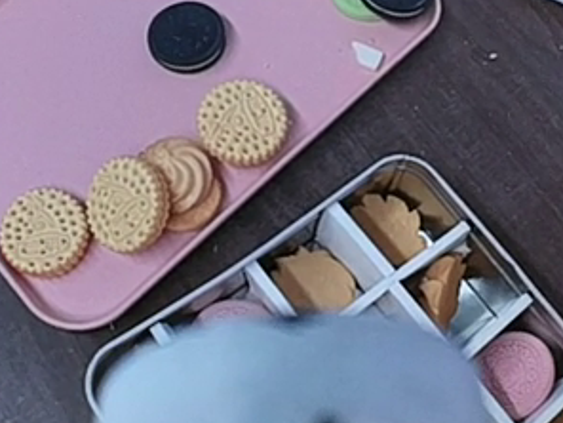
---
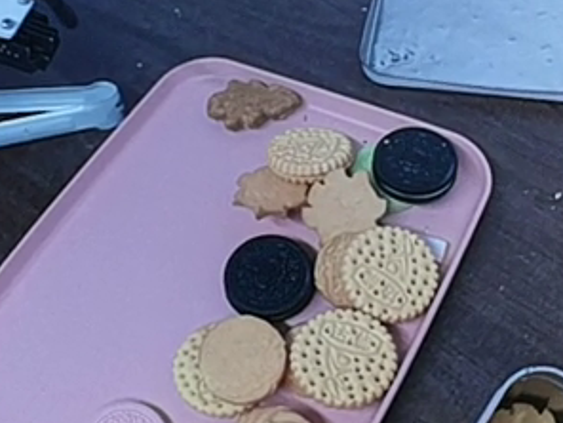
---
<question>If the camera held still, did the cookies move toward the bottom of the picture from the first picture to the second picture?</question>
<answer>yes</answer>
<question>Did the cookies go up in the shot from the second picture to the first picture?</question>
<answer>yes</answer>
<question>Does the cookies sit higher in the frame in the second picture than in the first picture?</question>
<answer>no</answer>
